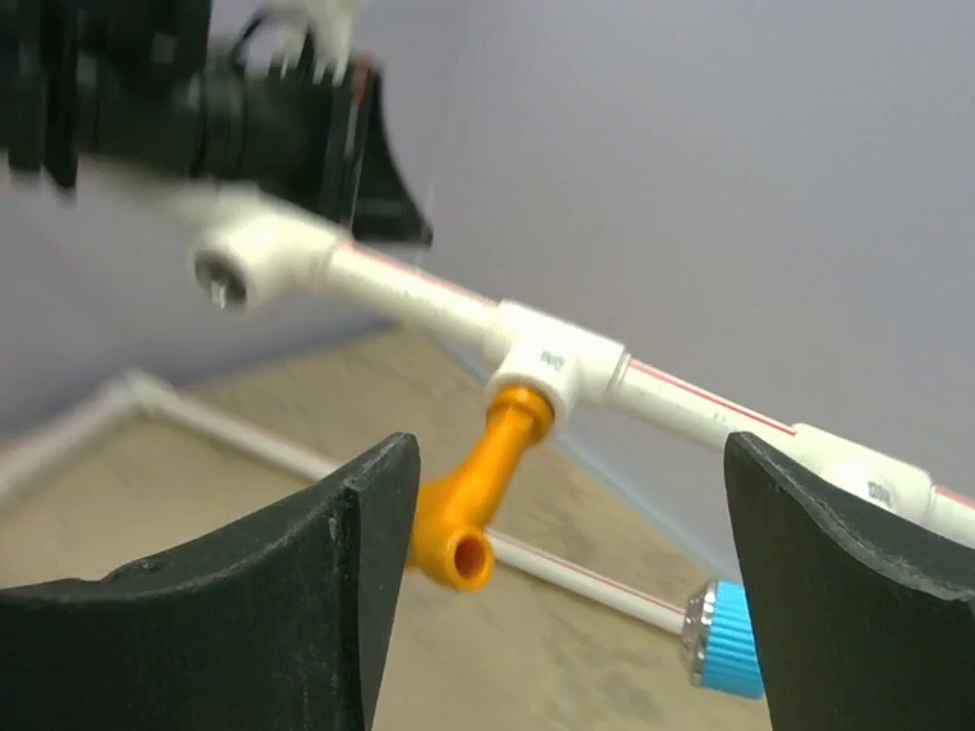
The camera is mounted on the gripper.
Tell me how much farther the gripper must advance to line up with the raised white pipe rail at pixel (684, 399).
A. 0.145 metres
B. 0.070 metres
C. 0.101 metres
C. 0.101 metres
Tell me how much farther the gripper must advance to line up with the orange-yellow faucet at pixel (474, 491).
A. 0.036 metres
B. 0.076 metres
A. 0.036 metres
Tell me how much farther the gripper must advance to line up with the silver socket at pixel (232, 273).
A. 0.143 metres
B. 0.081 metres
A. 0.143 metres
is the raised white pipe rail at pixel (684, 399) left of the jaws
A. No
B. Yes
A. No
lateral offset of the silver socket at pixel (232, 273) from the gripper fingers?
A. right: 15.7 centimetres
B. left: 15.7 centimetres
B. left: 15.7 centimetres
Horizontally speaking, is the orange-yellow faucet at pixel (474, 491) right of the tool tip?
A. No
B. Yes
A. No
